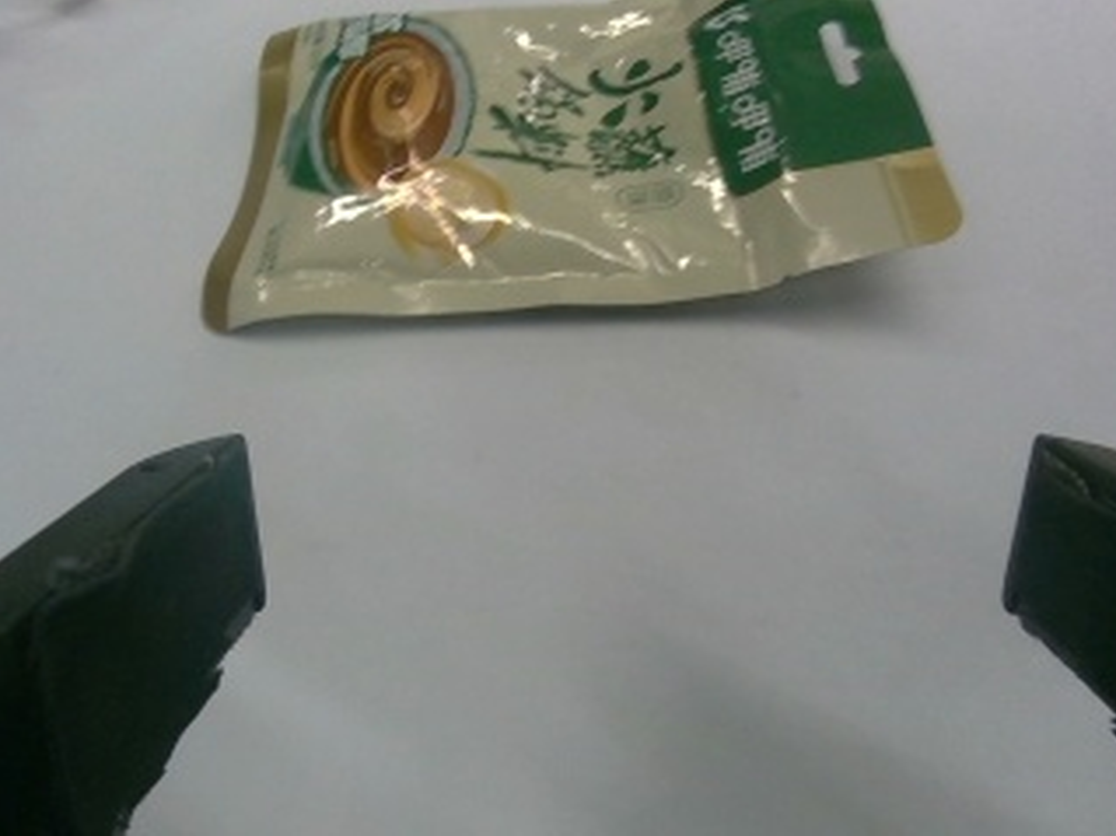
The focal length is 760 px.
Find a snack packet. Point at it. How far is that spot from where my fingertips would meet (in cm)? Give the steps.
Where the fingertips would meet: at (625, 459), depth ≈ 11.2 cm
Snack packet: at (634, 148), depth ≈ 20.5 cm
Forward = object depth - fingertip depth = 20.5 - 11.2 = 9.3 cm
Right of the fingertips ≈ 1.0 cm
Down from the fingertips ≈ -7.8 cm
Distance = √(forward² + right² + down²) = √(9.3² + 1.0² + (-7.8)²) = 12.2 cm
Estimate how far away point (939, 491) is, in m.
0.165
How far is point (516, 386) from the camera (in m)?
0.179
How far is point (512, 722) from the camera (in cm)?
14.1
